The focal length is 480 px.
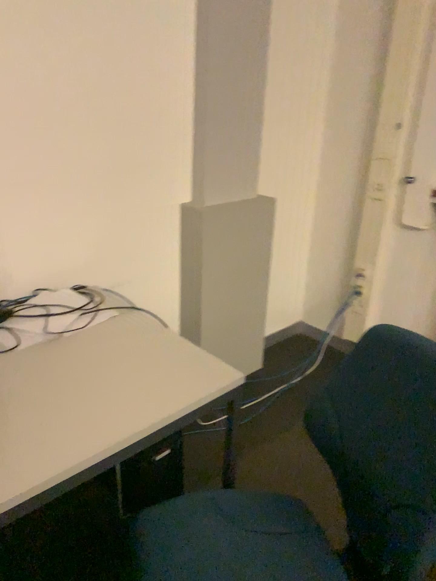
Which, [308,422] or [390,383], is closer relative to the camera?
[390,383]

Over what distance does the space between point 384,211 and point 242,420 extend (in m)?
1.26

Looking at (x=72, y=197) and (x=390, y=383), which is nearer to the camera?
(x=390, y=383)

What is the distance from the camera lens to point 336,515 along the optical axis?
5.80 feet

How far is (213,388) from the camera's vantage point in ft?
4.18

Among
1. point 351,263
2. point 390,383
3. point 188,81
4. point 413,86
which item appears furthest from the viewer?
point 351,263

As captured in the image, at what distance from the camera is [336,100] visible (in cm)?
254

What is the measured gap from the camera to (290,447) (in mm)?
2080

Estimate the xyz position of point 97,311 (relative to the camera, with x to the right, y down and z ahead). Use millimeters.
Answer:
(-404, 91, 1631)

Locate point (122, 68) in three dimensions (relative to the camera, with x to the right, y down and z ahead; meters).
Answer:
(-0.35, -0.80, 1.78)

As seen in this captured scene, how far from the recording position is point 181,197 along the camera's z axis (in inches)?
85.0

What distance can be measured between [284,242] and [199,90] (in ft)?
3.72

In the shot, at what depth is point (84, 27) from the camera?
5.36 ft

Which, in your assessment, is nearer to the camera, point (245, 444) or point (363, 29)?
point (245, 444)

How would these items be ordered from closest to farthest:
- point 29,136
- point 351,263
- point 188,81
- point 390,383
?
1. point 390,383
2. point 29,136
3. point 188,81
4. point 351,263

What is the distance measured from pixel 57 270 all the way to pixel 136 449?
962 mm

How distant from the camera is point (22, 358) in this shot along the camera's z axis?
135 cm

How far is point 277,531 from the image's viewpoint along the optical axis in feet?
3.59

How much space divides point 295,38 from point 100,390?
201 cm

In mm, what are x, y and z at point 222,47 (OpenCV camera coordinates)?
(22, -959, 1955)

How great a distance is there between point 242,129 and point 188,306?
2.80 feet

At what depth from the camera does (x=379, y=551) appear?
3.18 feet

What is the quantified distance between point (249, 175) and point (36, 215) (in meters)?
1.08
